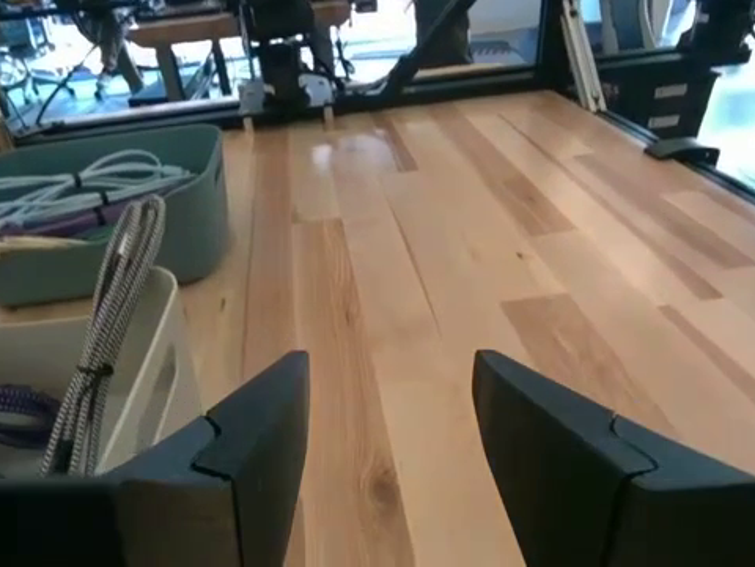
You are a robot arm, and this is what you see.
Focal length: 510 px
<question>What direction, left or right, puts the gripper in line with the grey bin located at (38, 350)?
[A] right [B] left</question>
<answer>[B] left</answer>
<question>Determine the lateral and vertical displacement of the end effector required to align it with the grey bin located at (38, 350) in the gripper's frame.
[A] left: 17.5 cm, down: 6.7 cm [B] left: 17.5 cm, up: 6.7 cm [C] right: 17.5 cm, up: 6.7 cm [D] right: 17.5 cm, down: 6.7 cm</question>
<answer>[A] left: 17.5 cm, down: 6.7 cm</answer>
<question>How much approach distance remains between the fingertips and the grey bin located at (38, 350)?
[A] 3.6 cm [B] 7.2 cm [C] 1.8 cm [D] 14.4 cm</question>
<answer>[D] 14.4 cm</answer>
